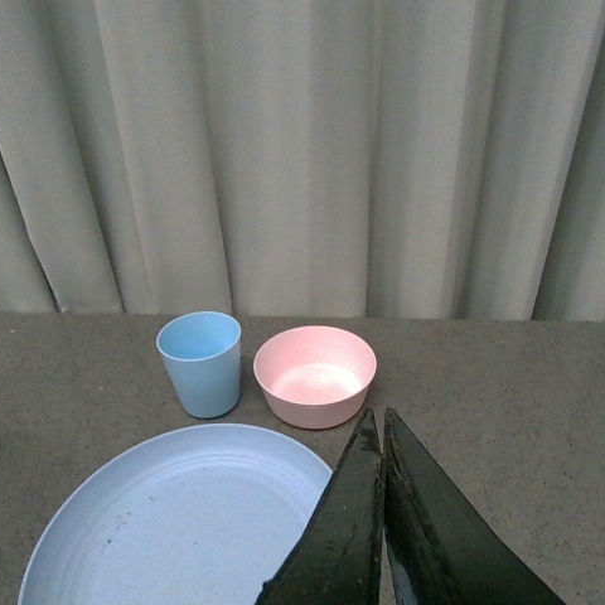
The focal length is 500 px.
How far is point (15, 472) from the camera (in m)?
0.434
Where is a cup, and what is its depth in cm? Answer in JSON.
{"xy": [199, 343], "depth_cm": 50.0}
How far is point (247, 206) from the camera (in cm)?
56.2
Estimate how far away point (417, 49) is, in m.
0.481
